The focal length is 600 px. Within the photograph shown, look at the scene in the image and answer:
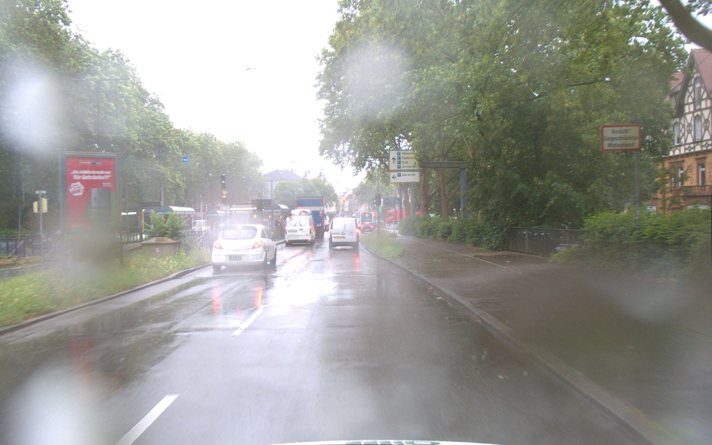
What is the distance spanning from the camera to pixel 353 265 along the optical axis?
34102 millimetres

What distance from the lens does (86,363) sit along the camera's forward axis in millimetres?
14989

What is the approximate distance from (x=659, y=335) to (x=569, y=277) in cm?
743

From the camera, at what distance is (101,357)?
15.2 metres

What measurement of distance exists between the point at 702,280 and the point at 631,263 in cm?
311

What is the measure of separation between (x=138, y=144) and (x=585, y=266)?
55.0m

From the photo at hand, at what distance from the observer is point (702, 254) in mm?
11569

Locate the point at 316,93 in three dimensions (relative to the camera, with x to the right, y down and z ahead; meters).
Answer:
(-3.33, -8.71, 43.67)

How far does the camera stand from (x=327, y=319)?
951 cm

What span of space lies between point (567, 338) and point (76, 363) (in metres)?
12.2

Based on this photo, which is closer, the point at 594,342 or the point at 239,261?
the point at 594,342

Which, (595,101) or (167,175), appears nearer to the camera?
(595,101)

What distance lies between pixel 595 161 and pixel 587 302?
14.4 meters

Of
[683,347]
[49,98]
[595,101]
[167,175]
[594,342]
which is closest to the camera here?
[683,347]

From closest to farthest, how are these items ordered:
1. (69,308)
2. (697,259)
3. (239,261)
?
(69,308) → (697,259) → (239,261)

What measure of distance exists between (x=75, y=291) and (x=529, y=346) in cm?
870

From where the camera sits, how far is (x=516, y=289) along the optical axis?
505 inches

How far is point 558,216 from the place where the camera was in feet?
88.1

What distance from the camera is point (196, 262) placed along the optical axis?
20.0 metres

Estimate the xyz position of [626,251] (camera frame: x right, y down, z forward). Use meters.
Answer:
(6.56, 0.78, 14.84)

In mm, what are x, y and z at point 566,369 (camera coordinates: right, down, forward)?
(2092, 1463, 6120)

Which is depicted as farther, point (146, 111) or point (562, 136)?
point (146, 111)

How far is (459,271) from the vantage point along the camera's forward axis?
1695cm
